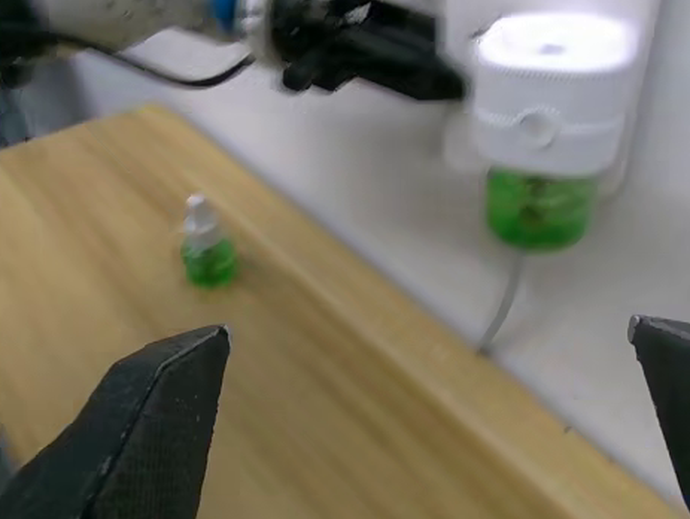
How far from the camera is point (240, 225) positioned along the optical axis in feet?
1.81

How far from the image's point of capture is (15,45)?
28.3 cm

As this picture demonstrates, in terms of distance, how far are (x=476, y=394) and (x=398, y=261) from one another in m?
0.14

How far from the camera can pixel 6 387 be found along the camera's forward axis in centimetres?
42.0

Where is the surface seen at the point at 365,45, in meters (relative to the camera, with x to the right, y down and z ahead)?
(0.011, -0.108, 0.297)

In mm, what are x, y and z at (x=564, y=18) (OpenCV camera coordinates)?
(93, -103, 244)

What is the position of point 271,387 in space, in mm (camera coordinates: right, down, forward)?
(-52, 92, 419)

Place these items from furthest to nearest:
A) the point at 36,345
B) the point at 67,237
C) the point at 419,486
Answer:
the point at 67,237
the point at 36,345
the point at 419,486

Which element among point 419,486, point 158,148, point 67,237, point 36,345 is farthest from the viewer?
point 158,148

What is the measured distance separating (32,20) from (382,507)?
0.32 metres

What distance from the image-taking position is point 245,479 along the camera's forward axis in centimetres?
36.7

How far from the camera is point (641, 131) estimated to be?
0.27 m

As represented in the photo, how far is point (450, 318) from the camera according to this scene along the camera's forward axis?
476 millimetres

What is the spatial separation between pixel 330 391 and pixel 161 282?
0.18 metres

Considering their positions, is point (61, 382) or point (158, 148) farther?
point (158, 148)

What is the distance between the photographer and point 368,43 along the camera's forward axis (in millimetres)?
297

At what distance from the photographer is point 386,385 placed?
42.1cm

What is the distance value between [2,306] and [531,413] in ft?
1.38

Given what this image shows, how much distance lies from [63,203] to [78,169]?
0.06 meters

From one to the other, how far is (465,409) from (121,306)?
0.929ft

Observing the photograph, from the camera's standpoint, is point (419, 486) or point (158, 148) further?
point (158, 148)

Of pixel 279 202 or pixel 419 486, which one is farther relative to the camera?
pixel 279 202

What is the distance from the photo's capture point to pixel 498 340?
0.45m
